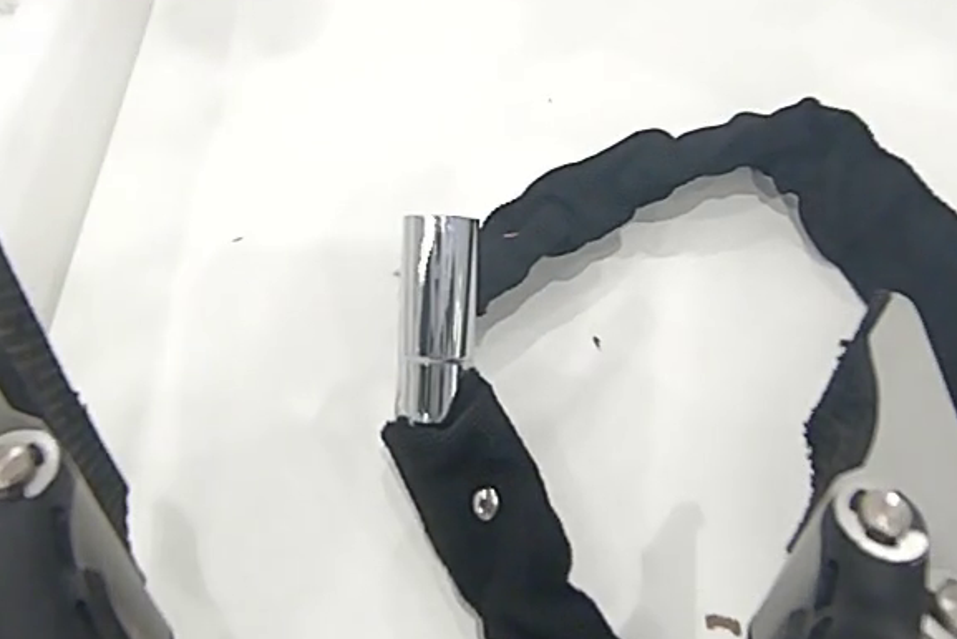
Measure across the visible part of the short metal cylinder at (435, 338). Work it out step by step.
True span ≈ 4.9 cm
Endpoints: (432, 423), (441, 214)
Apparent span = √((441 - 432)² + (423 - 214)²) = 209 px
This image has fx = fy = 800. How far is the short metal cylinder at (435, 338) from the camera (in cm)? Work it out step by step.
Distance = focal length × true span / apparent span = 800 × 4.9 / 209 = 18.8 cm
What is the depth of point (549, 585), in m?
0.17
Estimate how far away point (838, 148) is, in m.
0.23
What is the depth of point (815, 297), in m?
0.23
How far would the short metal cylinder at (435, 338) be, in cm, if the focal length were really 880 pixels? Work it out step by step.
Distance = focal length × true span / apparent span = 880 × 4.9 / 209 = 20.6 cm
